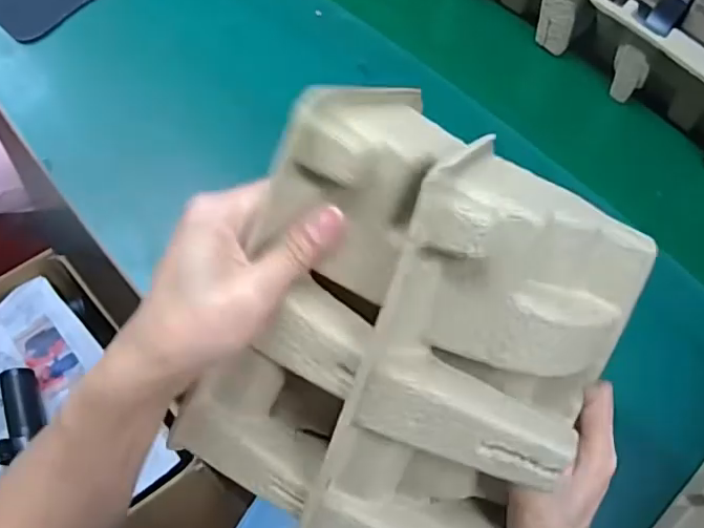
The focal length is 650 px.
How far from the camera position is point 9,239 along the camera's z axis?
1.062 meters

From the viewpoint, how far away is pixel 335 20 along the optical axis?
24.81 inches

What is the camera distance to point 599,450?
331mm

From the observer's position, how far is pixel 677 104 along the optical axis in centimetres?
57.8

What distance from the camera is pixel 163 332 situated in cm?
28.0

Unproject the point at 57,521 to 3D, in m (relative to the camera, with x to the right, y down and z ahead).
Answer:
(-0.154, 0.147, 0.307)

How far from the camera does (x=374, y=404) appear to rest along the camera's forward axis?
29.2cm

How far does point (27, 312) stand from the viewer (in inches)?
33.86

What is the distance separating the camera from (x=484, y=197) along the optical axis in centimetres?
27.1

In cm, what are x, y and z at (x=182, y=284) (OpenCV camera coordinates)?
(-7.5, 1.0, 28.1)

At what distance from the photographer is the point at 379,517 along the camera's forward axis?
1.051 feet

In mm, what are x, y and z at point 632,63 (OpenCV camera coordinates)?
(276, -181, 558)
